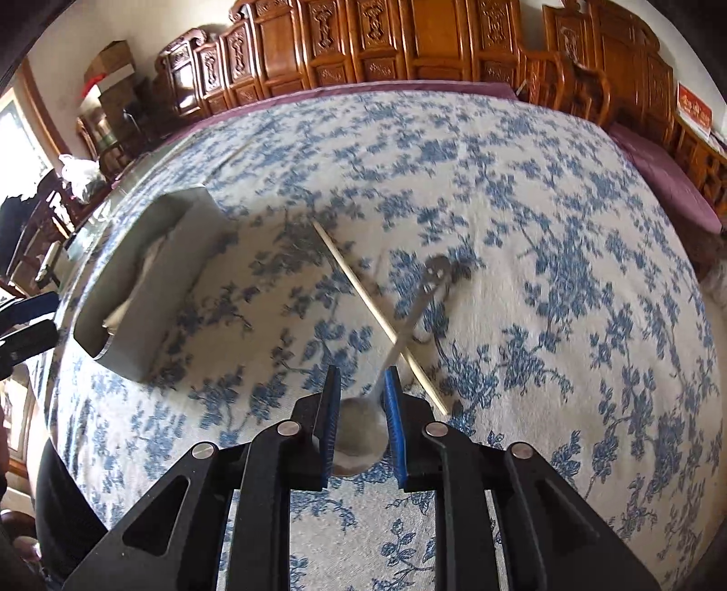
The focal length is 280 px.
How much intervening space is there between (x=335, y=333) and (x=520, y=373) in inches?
4.92

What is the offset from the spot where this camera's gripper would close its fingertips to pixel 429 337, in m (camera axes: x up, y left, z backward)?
(0.017, -0.042, -0.046)

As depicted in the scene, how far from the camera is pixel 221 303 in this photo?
0.221m

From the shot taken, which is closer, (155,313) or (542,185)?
(155,313)

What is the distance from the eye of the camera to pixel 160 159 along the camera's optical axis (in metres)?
0.559

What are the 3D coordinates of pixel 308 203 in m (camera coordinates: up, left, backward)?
(0.106, 0.055, -0.271)

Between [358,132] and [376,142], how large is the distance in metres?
0.050

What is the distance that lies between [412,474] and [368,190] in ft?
0.847

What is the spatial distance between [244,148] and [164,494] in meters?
0.512

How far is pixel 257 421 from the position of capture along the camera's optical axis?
0.163 meters

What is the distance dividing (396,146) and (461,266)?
0.205 m

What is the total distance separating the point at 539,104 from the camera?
1.738ft

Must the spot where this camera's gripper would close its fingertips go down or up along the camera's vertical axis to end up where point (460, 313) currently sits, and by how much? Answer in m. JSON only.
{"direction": "up", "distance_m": 0.032}

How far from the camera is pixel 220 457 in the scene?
0.214ft

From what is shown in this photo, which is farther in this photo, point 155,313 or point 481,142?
point 481,142

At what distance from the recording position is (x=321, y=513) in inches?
5.03

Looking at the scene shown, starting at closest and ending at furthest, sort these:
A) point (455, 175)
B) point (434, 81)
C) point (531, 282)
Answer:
point (531, 282)
point (455, 175)
point (434, 81)

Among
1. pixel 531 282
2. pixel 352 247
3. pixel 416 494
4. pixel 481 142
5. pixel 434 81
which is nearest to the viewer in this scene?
pixel 416 494

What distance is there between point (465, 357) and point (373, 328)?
63mm

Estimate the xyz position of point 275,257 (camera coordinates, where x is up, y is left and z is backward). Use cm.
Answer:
(4.4, 7.7, -23.7)

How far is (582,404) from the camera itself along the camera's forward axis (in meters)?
0.130

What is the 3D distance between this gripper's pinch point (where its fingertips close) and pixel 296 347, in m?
0.075

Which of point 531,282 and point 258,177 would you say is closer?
point 531,282

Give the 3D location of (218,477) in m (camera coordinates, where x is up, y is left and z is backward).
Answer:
(-0.048, 0.040, -0.060)

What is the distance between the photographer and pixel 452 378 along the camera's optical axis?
159 mm

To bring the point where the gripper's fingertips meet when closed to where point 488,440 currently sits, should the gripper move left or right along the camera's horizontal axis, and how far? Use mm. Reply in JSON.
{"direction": "right", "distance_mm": 71}

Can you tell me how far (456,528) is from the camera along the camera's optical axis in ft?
0.137
